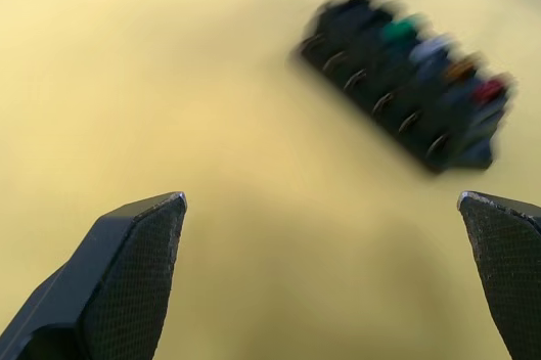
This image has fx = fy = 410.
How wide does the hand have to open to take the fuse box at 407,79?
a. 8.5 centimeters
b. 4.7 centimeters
b
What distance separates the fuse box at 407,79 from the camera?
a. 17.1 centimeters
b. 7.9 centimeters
a
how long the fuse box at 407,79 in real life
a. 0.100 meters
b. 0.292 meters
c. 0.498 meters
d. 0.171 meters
a
